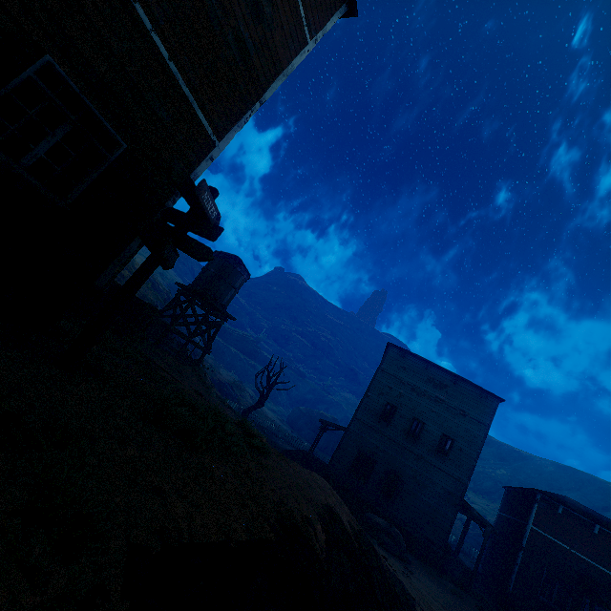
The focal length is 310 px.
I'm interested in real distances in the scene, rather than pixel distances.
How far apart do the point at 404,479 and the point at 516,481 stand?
53686mm

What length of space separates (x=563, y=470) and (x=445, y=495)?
6229 centimetres

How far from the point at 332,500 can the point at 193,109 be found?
28.3 ft

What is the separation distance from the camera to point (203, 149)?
6.61 metres

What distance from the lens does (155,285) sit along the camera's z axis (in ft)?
122

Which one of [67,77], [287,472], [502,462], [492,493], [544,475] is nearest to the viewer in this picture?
[67,77]

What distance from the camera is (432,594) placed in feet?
43.7

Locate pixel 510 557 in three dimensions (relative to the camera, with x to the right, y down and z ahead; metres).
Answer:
(13.15, 16.16, 19.62)

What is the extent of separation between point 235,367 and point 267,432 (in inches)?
1335

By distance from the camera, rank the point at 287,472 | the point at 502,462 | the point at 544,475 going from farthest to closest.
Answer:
the point at 502,462, the point at 544,475, the point at 287,472

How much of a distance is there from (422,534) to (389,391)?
849 centimetres

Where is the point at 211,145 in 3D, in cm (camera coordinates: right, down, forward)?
(-207, -352, 672)

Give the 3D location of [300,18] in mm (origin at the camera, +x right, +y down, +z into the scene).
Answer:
(-128, -7003, 7457)

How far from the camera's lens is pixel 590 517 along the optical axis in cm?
1841

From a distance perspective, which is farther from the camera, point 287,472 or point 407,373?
point 407,373

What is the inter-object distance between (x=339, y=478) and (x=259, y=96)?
2135 centimetres

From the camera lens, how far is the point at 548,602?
683 inches

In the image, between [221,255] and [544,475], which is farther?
[544,475]

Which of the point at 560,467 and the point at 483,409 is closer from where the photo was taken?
the point at 483,409

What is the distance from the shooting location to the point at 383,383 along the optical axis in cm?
2244

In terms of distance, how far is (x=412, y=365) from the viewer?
74.3 feet

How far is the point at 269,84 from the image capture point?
7.41 metres

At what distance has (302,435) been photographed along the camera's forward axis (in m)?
47.8
